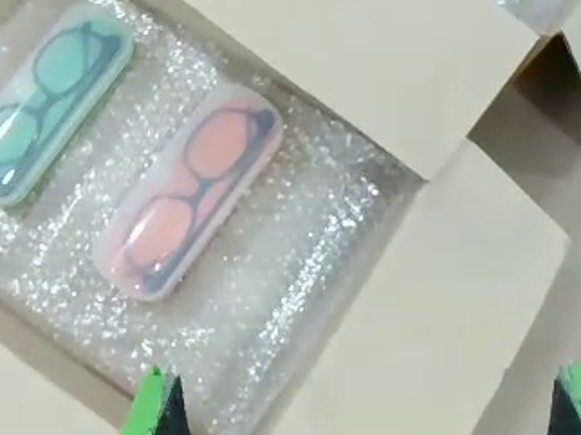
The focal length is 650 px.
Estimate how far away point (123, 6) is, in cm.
48.1
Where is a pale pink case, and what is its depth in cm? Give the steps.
Pixel: (168, 217)
Opposite edges: (115, 285), (262, 98)
Size in the image = √((262 − 115)² + (285 − 98)²) = 238 px
True size ≈ 16.8 cm
Distance = focal length × true size / size in the image = 650 × 16.8 / 238 = 45.9 cm
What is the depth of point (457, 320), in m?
0.37
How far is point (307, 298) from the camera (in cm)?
45.0
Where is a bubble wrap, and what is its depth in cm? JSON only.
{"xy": [257, 298], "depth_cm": 44.6}
